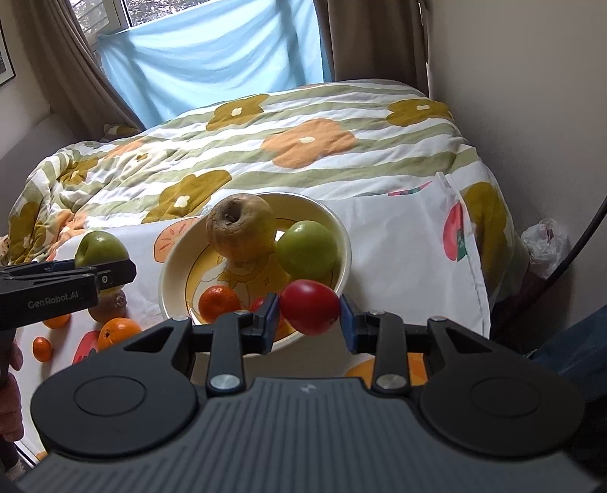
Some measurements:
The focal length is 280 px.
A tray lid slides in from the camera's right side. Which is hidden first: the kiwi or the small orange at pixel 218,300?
The small orange.
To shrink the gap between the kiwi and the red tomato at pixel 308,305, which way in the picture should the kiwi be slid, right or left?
Right.
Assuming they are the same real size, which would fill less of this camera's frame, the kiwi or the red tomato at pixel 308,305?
The kiwi.
